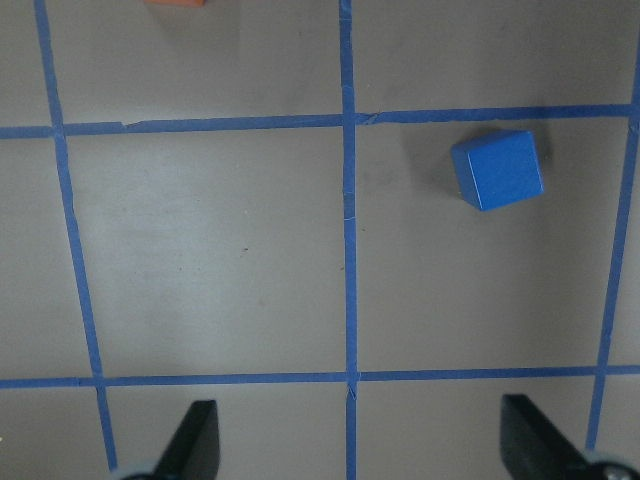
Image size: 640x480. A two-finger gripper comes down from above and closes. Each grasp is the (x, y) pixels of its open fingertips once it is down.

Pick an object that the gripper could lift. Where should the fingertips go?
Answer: [[486, 119], [499, 214]]

